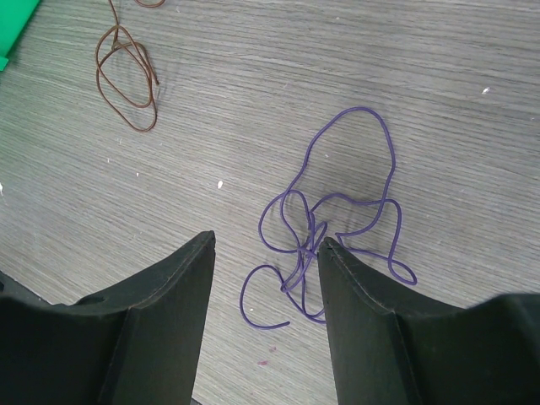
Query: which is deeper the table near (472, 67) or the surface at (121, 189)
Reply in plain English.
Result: Of the table near (472, 67) and the surface at (121, 189), the camera is farther from the surface at (121, 189).
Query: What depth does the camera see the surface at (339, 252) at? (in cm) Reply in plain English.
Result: Seen from the camera, the surface at (339, 252) lies at a depth of 11.8 centimeters.
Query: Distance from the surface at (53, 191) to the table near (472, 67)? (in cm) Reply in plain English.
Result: From the table near (472, 67) to the surface at (53, 191) it is 35.6 centimeters.
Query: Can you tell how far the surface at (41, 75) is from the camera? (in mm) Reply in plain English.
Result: From the viewpoint of this photo, the surface at (41, 75) is 303 millimeters away.
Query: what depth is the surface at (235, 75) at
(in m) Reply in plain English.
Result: Along the camera's viewing axis, the surface at (235, 75) is 0.227 meters out.
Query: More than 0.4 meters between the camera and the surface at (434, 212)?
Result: no
